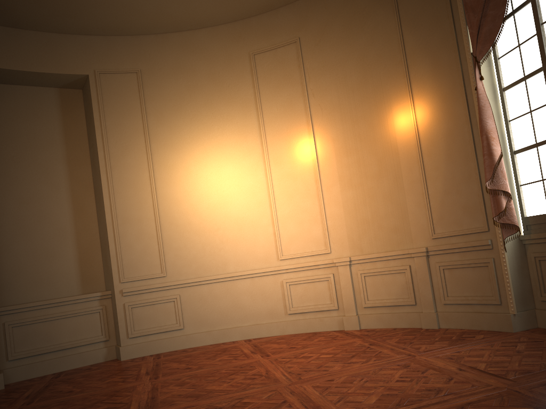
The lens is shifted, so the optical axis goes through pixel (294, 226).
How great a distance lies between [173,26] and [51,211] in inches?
116

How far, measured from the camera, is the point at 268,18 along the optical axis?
6.29m

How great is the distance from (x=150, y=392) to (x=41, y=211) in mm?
3316

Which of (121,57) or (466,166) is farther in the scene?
(121,57)

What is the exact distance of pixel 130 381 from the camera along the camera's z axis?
15.4 ft

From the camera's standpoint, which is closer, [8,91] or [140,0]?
[140,0]

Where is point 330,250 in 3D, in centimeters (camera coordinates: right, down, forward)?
(45, 30, 594)

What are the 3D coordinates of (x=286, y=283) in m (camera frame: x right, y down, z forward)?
(-0.11, 0.74, 6.15)

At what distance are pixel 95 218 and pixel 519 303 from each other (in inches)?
210

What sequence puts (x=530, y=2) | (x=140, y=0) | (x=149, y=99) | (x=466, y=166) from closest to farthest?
(x=530, y=2)
(x=466, y=166)
(x=140, y=0)
(x=149, y=99)

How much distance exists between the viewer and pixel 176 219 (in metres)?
6.30

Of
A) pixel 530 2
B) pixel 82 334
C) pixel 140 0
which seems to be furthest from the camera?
pixel 82 334

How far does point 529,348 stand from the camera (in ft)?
12.4

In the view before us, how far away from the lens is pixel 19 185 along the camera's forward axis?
6065 millimetres

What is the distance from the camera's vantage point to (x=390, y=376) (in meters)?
3.55

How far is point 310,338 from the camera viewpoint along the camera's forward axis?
5614 millimetres

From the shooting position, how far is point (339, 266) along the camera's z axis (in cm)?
585

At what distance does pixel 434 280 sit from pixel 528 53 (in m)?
2.40

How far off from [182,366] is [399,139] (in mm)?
3454

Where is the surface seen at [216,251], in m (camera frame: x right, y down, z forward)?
(-1.04, 0.34, 6.31)

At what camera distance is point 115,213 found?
20.1 feet

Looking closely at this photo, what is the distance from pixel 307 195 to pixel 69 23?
3667 millimetres

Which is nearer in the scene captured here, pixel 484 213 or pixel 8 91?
pixel 484 213
